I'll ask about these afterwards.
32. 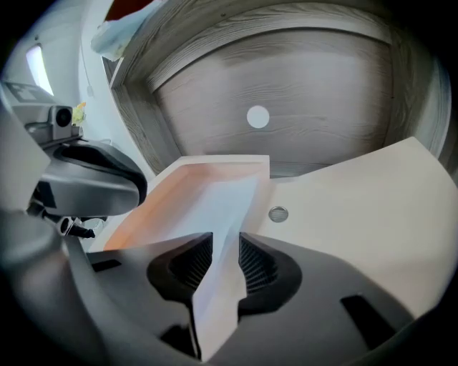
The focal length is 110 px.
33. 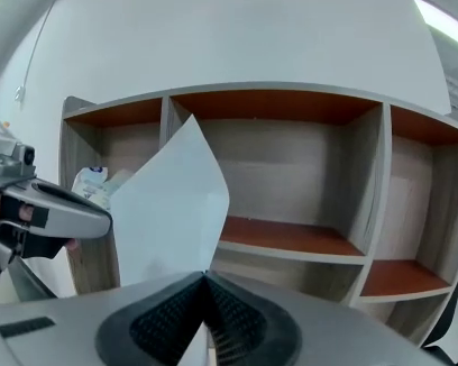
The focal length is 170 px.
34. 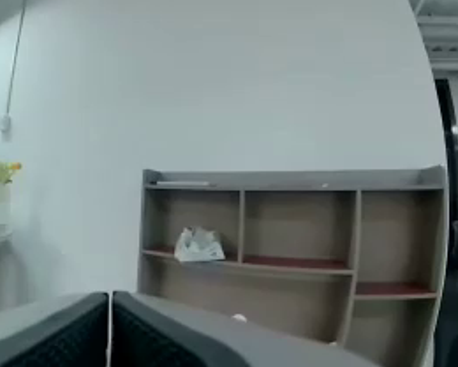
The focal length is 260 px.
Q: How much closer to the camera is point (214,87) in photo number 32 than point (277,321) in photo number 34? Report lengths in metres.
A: 0.670 m
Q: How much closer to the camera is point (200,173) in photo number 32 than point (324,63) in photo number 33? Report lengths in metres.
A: 0.056 m
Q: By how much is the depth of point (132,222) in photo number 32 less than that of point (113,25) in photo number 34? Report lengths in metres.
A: 0.906 m
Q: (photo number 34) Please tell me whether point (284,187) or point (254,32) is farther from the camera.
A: Point (254,32)
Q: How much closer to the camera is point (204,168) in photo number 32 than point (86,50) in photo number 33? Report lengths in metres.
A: 0.198 m
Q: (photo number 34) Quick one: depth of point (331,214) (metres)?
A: 0.873 m
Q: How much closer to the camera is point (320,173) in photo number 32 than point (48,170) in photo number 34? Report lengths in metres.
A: 0.920 m
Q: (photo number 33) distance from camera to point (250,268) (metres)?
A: 0.353 m
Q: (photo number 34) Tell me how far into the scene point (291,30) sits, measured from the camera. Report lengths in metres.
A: 0.925 m
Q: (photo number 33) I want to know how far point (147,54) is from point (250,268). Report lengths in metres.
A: 0.617 m
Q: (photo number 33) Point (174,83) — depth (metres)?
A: 0.367 m
